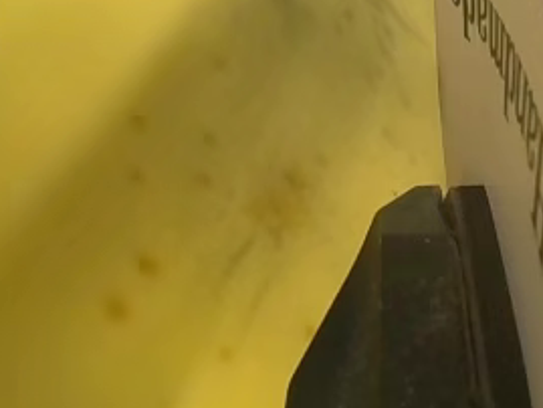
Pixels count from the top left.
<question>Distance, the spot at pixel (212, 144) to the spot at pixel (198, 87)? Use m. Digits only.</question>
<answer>0.019</answer>
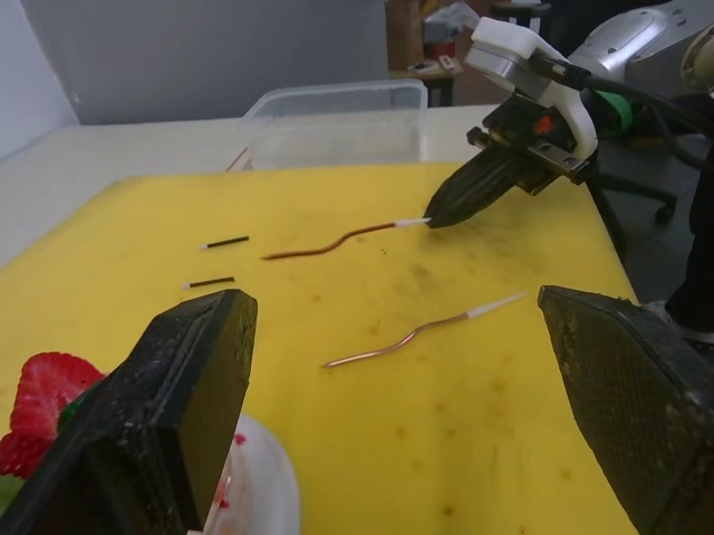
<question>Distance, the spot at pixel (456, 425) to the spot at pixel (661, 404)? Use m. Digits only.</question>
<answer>0.157</answer>
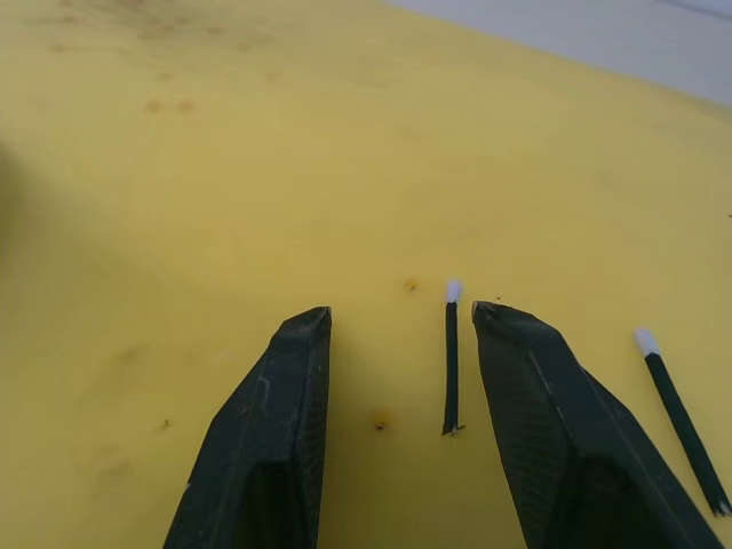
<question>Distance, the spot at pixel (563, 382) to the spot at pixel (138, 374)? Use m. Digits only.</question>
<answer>0.087</answer>
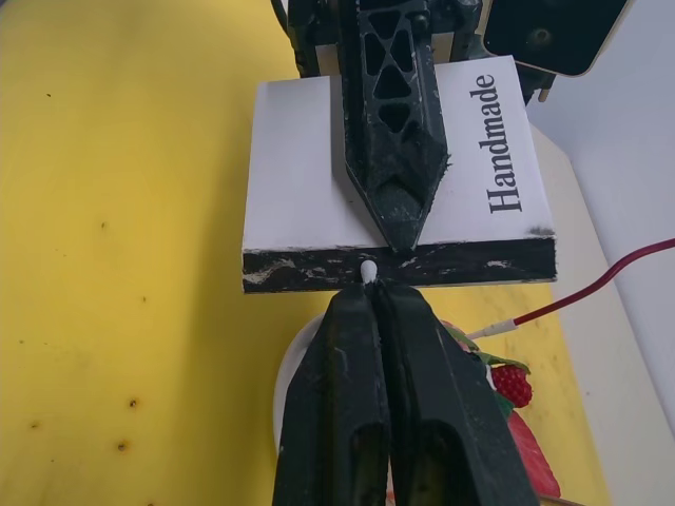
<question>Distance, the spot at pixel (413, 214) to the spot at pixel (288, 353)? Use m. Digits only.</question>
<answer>0.120</answer>
